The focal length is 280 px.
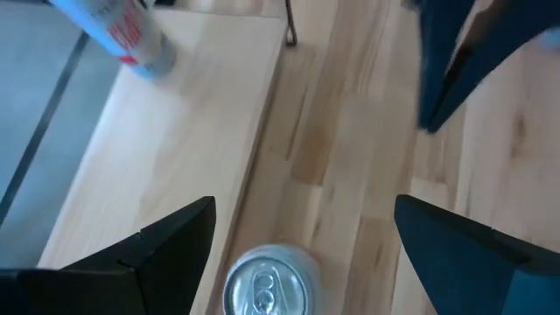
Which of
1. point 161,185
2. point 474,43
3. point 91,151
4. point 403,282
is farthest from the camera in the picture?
point 91,151

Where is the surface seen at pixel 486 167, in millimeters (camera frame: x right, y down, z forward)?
(208, 7, 285)

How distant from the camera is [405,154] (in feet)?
0.997

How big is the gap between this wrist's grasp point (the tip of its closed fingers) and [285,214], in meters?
0.205

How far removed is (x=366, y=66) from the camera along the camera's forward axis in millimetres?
342

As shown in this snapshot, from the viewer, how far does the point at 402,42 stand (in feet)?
1.120

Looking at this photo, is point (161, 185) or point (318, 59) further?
point (318, 59)

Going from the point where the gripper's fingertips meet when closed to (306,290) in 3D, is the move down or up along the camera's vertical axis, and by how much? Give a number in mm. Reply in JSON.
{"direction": "down", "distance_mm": 61}

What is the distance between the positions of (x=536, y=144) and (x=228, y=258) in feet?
1.109

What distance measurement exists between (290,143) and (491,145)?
21.0 cm

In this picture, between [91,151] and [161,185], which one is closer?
[161,185]

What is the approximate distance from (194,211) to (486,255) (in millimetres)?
79

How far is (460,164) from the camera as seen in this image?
291 millimetres

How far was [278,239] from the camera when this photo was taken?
1.000ft

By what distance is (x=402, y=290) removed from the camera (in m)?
0.269

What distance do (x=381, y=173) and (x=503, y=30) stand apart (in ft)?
0.614

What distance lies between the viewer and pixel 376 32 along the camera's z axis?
0.352 m

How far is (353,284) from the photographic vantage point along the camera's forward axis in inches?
10.97

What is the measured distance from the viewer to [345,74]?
34.4 cm

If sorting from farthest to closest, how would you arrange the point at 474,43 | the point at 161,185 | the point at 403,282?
the point at 161,185, the point at 403,282, the point at 474,43

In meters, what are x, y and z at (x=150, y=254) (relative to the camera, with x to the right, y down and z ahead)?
(-0.030, 0.021, 0.063)

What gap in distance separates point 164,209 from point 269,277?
159mm

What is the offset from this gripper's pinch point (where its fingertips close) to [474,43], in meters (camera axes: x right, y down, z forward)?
(0.089, -0.079, 0.034)

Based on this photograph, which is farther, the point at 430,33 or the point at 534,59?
the point at 534,59

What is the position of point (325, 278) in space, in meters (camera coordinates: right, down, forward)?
(0.043, 0.119, 0.285)

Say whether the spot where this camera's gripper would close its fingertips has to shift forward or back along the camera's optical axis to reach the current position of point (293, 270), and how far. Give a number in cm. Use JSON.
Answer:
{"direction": "forward", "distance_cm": 7.0}

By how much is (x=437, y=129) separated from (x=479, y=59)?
0.044m
